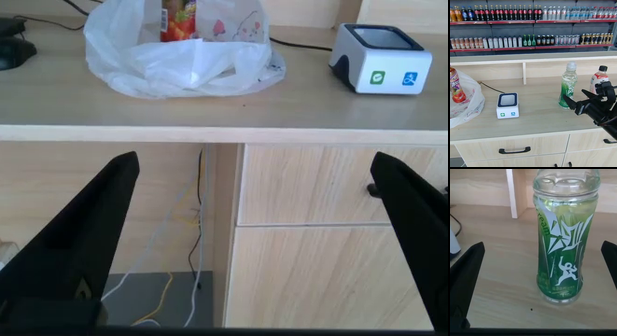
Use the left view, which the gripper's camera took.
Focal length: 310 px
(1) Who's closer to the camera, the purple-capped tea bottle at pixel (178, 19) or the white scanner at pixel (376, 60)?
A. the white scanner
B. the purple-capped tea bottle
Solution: A. the white scanner
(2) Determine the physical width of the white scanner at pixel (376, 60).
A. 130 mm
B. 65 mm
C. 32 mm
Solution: A. 130 mm
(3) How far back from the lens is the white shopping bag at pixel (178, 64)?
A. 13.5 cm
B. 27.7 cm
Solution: B. 27.7 cm
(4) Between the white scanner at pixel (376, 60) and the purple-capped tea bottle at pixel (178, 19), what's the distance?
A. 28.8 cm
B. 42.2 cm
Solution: A. 28.8 cm
